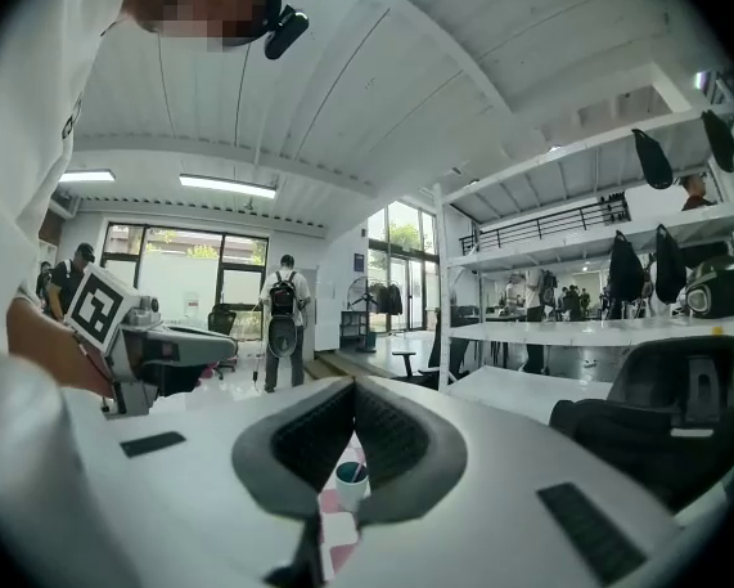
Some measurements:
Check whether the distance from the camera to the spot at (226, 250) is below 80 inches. No.
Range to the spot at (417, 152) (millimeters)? Roughly 1851 millimeters.
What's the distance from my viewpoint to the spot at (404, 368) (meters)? Estimated at 2.620 meters.
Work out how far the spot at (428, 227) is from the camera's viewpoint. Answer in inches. It's roughly 262.7 inches from the lens.
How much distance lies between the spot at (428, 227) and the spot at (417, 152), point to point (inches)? 203.7 inches
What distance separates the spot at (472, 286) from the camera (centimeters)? 708.6 centimeters, roughly.
